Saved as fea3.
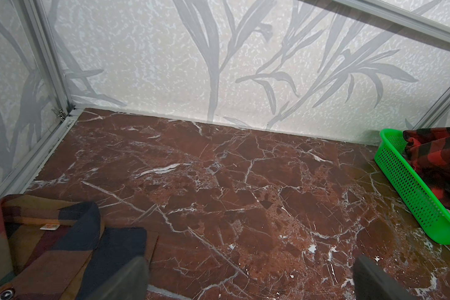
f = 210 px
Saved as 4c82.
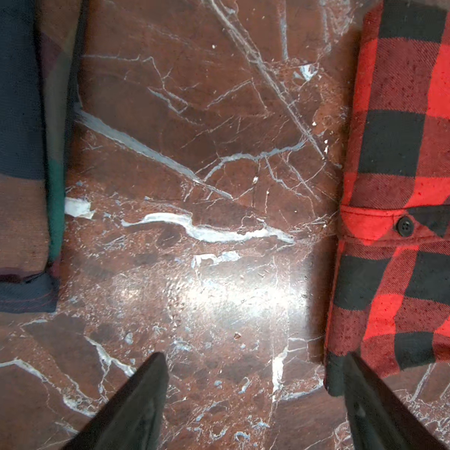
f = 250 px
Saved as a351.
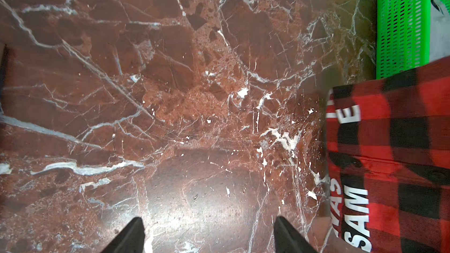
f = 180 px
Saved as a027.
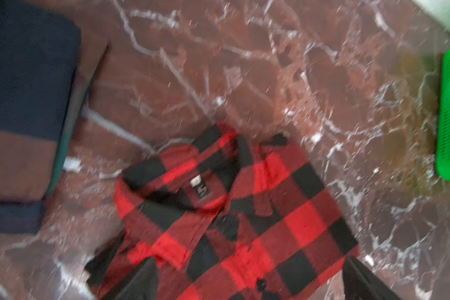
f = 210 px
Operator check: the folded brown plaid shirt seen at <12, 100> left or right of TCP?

left

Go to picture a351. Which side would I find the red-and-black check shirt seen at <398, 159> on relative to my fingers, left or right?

right

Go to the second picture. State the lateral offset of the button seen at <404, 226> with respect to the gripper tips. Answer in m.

0.109 to the right

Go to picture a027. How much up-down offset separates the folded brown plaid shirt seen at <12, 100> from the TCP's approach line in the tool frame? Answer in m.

0.043 up

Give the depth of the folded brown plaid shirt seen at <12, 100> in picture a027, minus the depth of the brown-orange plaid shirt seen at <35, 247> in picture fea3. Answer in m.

-0.120

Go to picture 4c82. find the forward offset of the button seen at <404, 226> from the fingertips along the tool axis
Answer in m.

0.098

